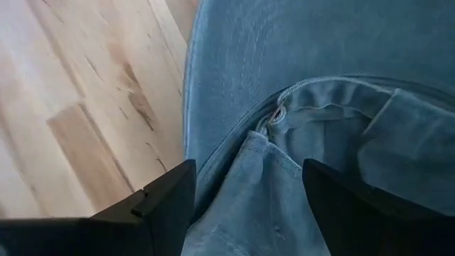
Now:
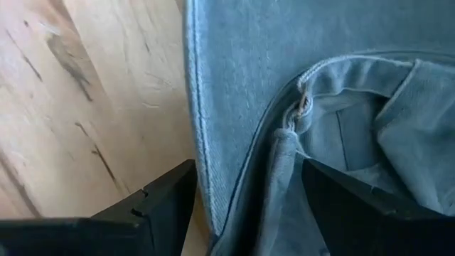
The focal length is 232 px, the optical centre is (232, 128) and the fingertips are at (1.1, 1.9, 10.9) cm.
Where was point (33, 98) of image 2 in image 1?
[124, 129]
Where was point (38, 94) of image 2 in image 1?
[126, 127]
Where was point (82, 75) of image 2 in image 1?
[147, 115]
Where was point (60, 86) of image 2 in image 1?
[137, 122]
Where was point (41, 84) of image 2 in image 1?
[128, 122]
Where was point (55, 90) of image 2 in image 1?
[134, 124]
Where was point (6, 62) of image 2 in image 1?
[111, 111]
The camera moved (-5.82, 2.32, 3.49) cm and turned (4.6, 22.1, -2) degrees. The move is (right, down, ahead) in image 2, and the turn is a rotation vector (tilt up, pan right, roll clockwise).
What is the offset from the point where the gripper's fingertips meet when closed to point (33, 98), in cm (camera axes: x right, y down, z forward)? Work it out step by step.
In image 1: (124, 129)
Lens distortion: small
Without the rotation = (124, 129) rotated by (-4.6, -22.1, 2) degrees = (-18, 144)
Disparity in x = -18 - 33 = -51 px
Pixels from centre = -18 - 232 = -250 px
Depth = (focal length * move right - pixels from centre * move ahead) / disparity = (232 * (-5.82) - (-250) * 3.49) / (-51) = (-1350.24 - (-872.5)) / (-51) = -477.74 / (-51) = 9.4 cm
Right of the camera ≈ -8.2 cm
Down from the camera ≈ -1.2 cm
From the fingertips = (right, down, depth) - fingertips = (-8.2, -1.2, 9.4) - (1.1, 1.9, 10.9) = (-9.3, -3.1, -1.5) cm
Between the fingers? no
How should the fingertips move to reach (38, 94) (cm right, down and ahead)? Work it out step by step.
In image 1: (126, 127)
Lens distortion: small
Without the rotation = (126, 127) rotated by (-4.6, -22.1, 2) degrees = (-15, 142)
Disparity in x = -15 - 38 = -53 px
Pixels from centre = -15 - 232 = -247 px
Depth = (focal length * move right - pixels from centre * move ahead) / disparity = (232 * (-5.82) - (-247) * 3.49) / (-53) = (-1350.24 - (-862.03)) / (-53) = -488.21 / (-53) = 9.2 cm
Right of the camera = (x - centre x) * depth / focal length = (38 - 232) * 9.2 / 232 = -7.7 cm
Down from the camera = (y - centre y) * depth / focal length = (94 - 128) * 9.2 / 232 = -1.3 cm
From the fingertips = (right, down, depth) - fingertips = (-7.7, -1.3, 9.2) - (1.1, 1.9, 10.9) = (-8.8, -3.2, -1.7) cm
Between the fingers? no
